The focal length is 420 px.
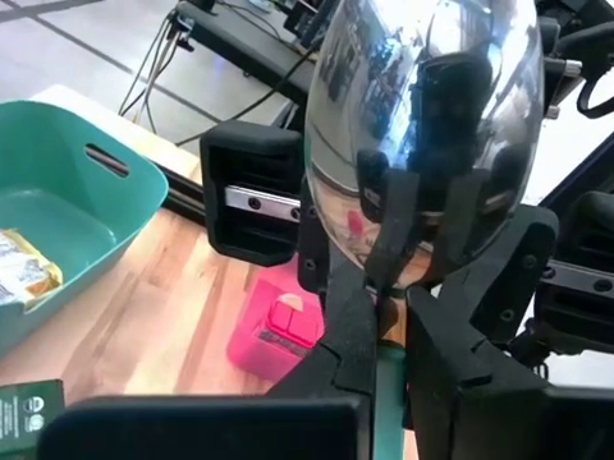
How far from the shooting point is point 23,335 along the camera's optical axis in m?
0.402

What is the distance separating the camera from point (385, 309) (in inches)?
3.66

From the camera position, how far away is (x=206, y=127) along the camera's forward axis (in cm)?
266.3

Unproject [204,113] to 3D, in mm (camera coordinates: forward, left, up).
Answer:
(2768, 661, 760)

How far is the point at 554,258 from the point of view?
152 millimetres

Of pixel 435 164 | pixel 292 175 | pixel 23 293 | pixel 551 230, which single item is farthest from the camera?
pixel 23 293

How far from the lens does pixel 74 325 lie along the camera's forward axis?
45.3 cm

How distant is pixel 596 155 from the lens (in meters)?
0.559

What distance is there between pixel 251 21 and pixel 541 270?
121.2 centimetres

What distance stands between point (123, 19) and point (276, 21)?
8.468ft

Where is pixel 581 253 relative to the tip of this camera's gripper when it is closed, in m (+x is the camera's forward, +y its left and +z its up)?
(0.039, -0.084, 0.011)

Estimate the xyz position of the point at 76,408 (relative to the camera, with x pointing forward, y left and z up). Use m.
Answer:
(0.038, 0.020, -0.016)

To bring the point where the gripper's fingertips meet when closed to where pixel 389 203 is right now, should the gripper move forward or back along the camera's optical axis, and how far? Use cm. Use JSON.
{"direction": "back", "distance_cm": 2.7}

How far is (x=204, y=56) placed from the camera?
11.179 feet

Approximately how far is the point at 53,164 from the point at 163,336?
254 millimetres

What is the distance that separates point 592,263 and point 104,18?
368.8 centimetres

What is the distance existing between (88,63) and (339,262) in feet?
9.684

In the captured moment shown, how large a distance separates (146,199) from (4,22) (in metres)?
2.643

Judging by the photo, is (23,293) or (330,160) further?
(23,293)

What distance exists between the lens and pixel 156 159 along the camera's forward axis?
2.361ft

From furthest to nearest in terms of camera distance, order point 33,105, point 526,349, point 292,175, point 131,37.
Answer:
point 131,37 > point 526,349 > point 33,105 > point 292,175

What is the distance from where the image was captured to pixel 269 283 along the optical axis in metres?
0.632

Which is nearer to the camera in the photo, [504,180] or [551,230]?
[504,180]

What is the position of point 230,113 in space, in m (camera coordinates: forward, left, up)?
(2.960, 0.524, 0.817)

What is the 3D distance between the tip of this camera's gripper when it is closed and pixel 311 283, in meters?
0.066

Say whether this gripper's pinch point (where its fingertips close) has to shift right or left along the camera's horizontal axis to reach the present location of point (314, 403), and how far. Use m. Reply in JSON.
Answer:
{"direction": "left", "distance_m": 0.020}

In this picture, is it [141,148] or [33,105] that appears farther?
[141,148]
